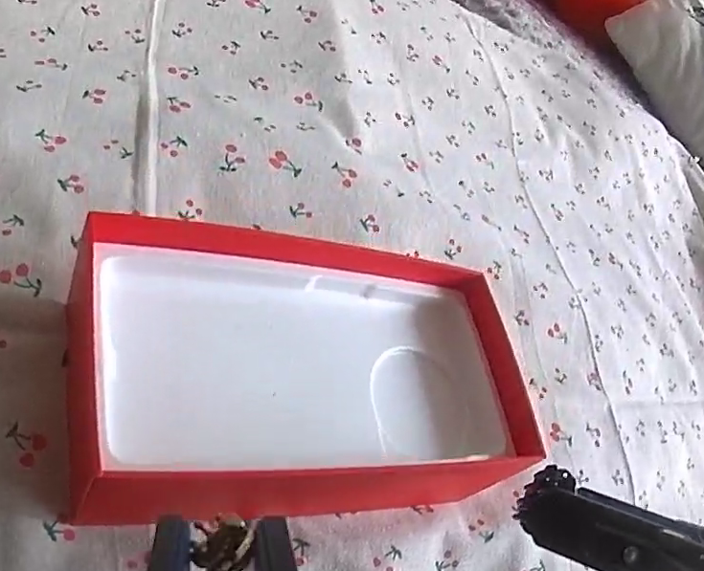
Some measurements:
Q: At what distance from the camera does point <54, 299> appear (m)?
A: ~0.210 meters
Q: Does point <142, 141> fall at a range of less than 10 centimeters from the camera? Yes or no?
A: No
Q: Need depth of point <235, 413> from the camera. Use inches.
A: ~7.5 inches
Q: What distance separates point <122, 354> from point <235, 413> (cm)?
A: ~4.2 centimeters
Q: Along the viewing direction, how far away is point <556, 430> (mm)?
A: ~319 millimeters
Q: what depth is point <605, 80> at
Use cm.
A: ~73.2 centimeters
